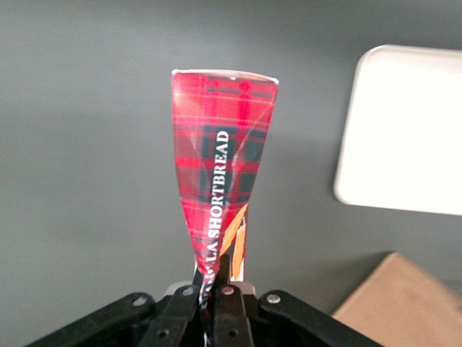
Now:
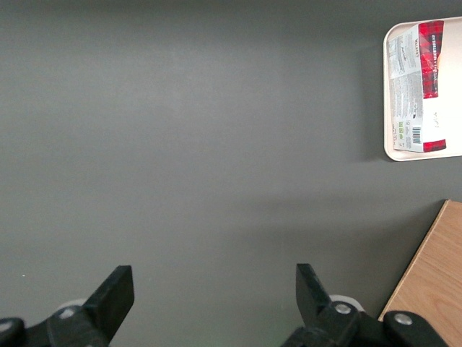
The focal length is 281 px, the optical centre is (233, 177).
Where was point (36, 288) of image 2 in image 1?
out of view
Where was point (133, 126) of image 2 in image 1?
[52, 108]
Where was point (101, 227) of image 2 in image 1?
[9, 212]
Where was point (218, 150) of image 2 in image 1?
[148, 153]
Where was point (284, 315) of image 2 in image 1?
hidden
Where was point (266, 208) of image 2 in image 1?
hidden
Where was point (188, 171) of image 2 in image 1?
[111, 171]
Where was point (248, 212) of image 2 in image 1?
[174, 227]
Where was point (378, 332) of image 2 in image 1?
on the gripper
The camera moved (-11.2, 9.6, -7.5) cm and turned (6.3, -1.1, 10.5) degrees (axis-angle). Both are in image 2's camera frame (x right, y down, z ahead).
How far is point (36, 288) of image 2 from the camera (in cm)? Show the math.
Match in image 1: out of view, so can't triangulate
Estimated depth ≈ 63.9 cm
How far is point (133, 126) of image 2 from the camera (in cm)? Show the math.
Match in image 1: (52, 108)
Lens distortion: small
Corrected for the turn = (52, 108) rotated by (-6.3, 1.1, -10.5) degrees = (56, 173)
Shift in x = 56 - 133 = -77 px
Pixels from centre = 56 - 233 = -177 px
Depth = (focal length × move right - pixels from centre × move ahead) / shift = (281 × (-11.2) - (-177) × (-7.5)) / (-77) = (-3147.2 - 1327.5) / (-77) = -4474.7 / (-77) = 58.1 cm
